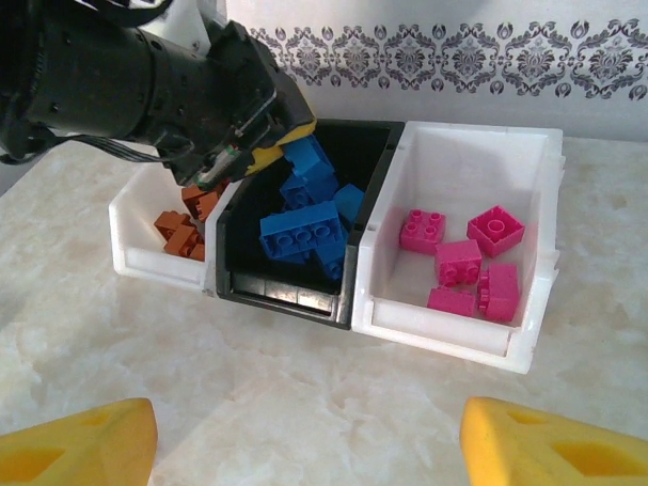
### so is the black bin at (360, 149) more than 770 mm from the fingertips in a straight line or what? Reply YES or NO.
NO

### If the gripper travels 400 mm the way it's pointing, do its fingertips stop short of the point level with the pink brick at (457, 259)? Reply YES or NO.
NO

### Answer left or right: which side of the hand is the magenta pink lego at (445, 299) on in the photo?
right

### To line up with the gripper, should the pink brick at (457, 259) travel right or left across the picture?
left

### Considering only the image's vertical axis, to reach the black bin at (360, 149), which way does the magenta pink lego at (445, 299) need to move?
up

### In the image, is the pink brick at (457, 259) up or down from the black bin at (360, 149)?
down

